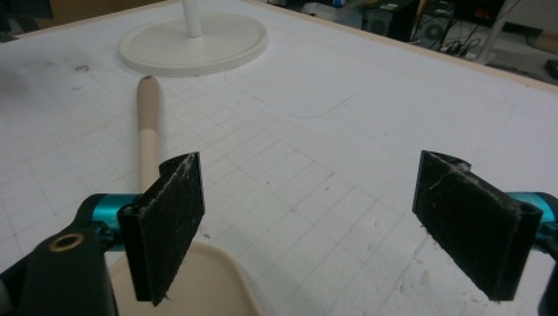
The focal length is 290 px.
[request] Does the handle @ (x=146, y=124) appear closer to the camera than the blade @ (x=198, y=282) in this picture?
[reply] No
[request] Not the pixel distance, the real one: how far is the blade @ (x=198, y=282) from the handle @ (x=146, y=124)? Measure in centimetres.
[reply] 15.3cm
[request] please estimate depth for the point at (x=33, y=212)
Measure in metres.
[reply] 0.201m
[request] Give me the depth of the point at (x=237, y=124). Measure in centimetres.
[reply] 27.3cm
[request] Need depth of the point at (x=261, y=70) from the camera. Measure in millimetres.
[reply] 354mm
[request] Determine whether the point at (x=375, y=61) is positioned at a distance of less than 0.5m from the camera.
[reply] Yes
